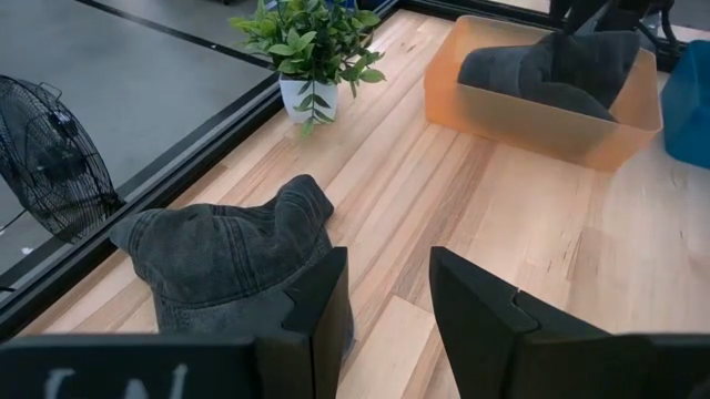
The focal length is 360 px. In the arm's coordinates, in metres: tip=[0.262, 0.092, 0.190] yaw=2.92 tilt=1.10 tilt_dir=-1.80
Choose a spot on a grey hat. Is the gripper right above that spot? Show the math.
Grey hat: pixel (227, 261)
Where the gripper would land: below the image
Offset right in the image ≈ -0.107 m
Offset up in the image ≈ 0.092 m
Image right, in the arm's axes = (cos(yaw), sin(yaw)) = (cos(2.92), sin(2.92)) = (-0.976, 0.220)
Image up, in the arm's axes = (-sin(yaw), cos(yaw)) = (-0.220, -0.976)
Move = offset right × image right + offset up × image up = -0.107 × (-0.976, 0.220) + 0.092 × (-0.220, -0.976) = (0.084, -0.113) m
New position = tip + move = (0.262, 0.092) + (0.084, -0.113) = (0.346, -0.021) m
Distance to move = √(0.084² + (-0.113)²) = 0.141 m
Lined up (within 0.02 m)? 0.141 ≥ 0.02, so no
